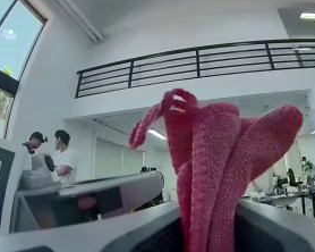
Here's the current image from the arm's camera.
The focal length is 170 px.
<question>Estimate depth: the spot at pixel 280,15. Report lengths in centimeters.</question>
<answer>318.0</answer>
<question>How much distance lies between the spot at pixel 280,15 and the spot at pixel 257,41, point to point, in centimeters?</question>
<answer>166.3</answer>
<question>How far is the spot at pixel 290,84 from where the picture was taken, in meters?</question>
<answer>2.309</answer>
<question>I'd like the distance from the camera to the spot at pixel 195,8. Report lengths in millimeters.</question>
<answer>3500</answer>
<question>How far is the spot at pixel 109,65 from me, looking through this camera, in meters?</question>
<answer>3.949</answer>
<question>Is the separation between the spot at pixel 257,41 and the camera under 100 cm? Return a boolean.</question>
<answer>false</answer>
